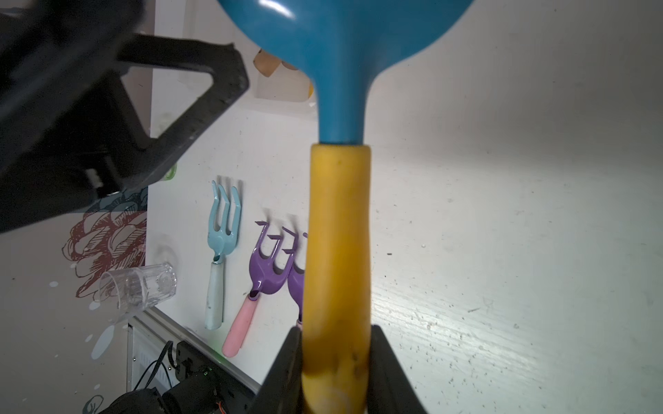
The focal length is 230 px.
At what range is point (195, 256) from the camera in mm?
413

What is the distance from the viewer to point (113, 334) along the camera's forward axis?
52.5 cm

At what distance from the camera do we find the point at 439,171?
0.224 m

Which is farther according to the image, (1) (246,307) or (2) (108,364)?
(2) (108,364)

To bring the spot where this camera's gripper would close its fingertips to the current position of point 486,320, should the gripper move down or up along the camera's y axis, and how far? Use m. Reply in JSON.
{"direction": "down", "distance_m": 0.046}

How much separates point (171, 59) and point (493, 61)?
24.1 centimetres

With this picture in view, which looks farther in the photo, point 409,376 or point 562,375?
point 409,376

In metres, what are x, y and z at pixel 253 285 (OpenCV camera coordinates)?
(-0.110, 0.107, 0.333)

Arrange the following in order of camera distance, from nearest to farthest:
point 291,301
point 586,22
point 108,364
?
point 586,22 < point 291,301 < point 108,364

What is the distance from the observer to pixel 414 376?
0.241m

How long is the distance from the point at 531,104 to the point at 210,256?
1.472 feet

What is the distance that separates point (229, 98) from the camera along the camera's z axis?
0.097 meters

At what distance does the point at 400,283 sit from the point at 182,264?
400 millimetres

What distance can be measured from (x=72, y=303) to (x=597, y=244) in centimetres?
78.6

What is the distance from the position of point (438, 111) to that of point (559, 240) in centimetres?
14.1

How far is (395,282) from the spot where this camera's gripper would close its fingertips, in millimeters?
168

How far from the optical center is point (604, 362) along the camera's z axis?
0.574ft

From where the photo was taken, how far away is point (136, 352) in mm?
525

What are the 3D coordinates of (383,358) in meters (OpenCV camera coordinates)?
(0.017, 0.046, 0.074)

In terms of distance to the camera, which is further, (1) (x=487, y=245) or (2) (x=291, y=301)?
(2) (x=291, y=301)

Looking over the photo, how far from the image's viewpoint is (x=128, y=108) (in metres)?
0.103

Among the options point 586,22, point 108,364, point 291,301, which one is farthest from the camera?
point 108,364

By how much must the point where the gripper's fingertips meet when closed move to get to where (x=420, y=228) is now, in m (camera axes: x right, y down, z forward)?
(0.090, -0.029, 0.139)

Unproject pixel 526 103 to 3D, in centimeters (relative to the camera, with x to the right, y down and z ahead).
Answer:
(16.3, -7.9, 19.2)

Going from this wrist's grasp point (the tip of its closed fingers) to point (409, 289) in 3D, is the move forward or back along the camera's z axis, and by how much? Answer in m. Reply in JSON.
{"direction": "forward", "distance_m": 0.145}

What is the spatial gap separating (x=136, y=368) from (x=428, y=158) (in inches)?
28.65

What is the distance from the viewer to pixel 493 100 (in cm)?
20.3
